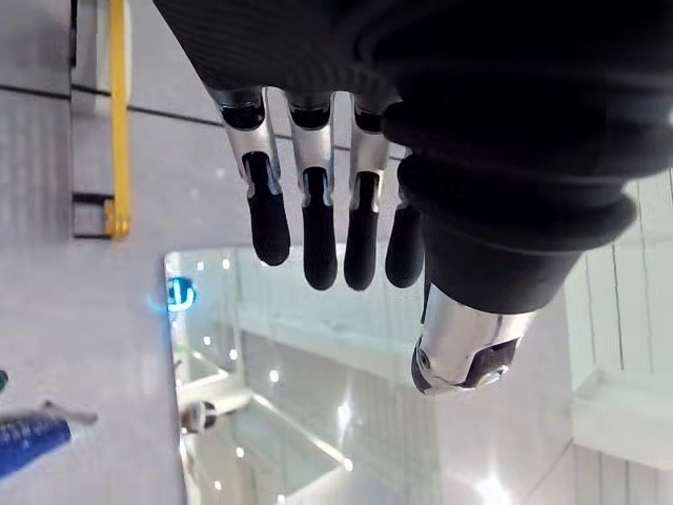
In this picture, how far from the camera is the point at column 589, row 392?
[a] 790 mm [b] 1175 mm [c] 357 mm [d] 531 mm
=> [b]
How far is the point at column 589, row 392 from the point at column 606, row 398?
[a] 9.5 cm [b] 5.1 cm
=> [b]
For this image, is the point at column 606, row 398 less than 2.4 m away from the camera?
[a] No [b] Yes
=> [b]
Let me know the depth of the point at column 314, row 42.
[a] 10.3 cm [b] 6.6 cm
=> [b]
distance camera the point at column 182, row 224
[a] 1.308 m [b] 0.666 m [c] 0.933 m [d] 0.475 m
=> [d]
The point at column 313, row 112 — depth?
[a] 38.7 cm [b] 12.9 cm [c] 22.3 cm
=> [b]
